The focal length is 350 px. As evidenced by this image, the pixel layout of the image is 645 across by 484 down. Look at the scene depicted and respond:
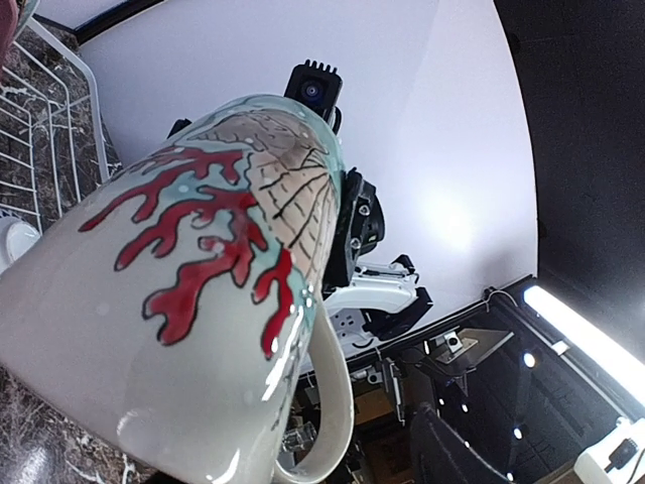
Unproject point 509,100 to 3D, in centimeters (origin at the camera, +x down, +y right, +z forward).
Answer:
(-36.5, 50.0, 73.5)

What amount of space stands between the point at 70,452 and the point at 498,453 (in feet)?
13.971

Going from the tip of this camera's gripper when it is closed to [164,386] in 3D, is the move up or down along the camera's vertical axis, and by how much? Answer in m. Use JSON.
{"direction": "up", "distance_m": 0.027}

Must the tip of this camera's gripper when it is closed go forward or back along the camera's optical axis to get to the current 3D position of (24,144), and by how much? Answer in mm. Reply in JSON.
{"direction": "forward", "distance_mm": 222}

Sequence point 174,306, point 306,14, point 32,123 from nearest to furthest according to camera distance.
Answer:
point 174,306 → point 32,123 → point 306,14

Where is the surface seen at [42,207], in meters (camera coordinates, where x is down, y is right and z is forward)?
(-0.044, -0.332, 0.332)

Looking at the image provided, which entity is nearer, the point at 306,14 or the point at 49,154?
the point at 49,154

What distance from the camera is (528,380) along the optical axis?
9.030 ft

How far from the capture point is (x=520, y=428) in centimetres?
280.4

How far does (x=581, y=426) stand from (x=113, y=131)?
11.897ft

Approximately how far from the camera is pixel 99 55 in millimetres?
577

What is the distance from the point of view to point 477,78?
708 mm

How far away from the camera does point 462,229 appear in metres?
0.832

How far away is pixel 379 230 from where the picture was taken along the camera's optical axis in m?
0.315

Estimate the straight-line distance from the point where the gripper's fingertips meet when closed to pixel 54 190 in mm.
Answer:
455

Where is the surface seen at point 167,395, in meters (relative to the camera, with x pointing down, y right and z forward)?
(0.029, -0.028, 0.057)

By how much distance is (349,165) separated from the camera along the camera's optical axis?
739 millimetres

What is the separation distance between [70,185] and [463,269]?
2.950ft

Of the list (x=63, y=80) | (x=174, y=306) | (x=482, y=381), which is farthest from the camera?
(x=482, y=381)

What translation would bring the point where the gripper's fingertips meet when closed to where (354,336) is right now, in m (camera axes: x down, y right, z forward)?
(0.102, 0.066, 0.473)

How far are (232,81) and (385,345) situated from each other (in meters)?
0.756

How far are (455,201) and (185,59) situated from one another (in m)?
0.700

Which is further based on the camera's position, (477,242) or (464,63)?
(477,242)

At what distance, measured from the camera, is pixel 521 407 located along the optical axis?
9.216 feet

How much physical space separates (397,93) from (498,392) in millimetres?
3526

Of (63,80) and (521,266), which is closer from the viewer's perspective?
(63,80)

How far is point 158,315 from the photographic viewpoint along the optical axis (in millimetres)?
64
